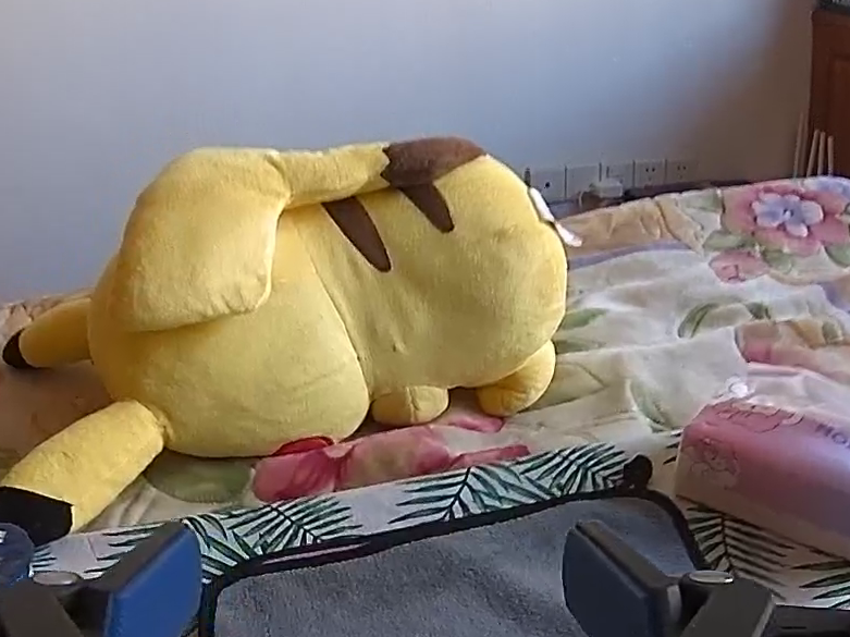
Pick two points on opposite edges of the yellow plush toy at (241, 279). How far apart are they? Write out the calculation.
Physical size ≈ 22.9 cm
Edge pixels: (206, 149), (287, 443)
Apparent size = √((287 − 206)² + (443 − 149)²) = 305 px
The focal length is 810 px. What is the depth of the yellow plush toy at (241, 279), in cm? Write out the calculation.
Depth = focal length × physical size ÷ apparent size = 810 × 22.9 ÷ 305 = 60.8 cm
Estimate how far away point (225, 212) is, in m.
0.559
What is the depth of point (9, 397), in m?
0.697
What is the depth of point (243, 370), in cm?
57.3
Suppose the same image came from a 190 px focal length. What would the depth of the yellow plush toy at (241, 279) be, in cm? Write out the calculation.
Depth = focal length × physical size ÷ apparent size = 190 × 22.9 ÷ 305 = 14.3 cm
